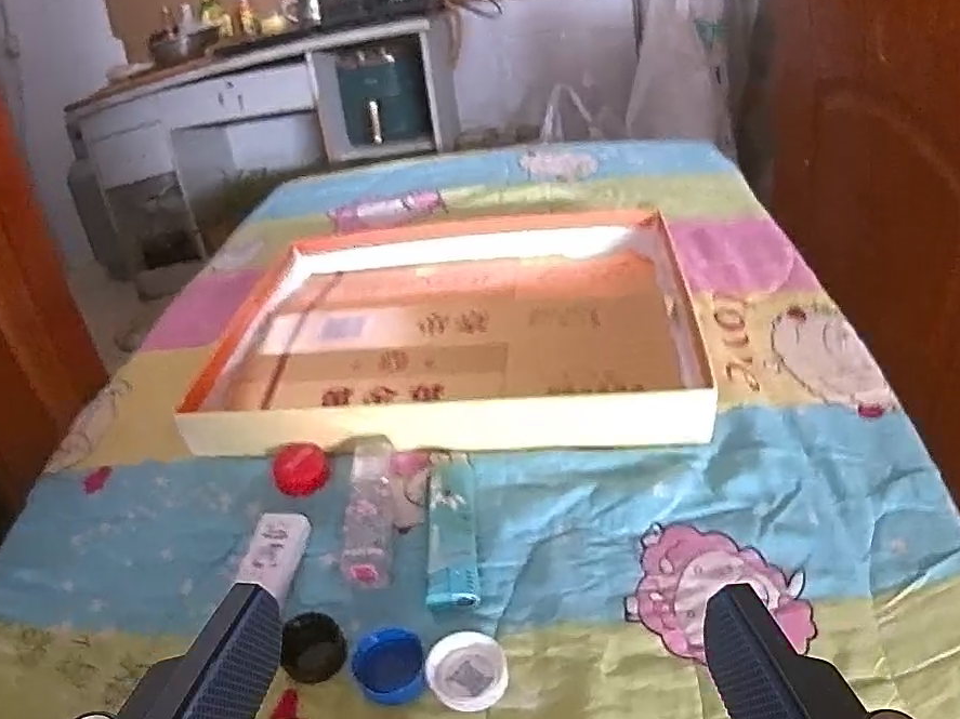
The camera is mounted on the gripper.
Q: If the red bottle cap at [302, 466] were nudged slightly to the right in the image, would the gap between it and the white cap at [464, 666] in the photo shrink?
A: yes
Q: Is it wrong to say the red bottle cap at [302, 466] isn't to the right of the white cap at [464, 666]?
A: no
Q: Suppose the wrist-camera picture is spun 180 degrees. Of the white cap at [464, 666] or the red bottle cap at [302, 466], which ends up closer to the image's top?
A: the white cap
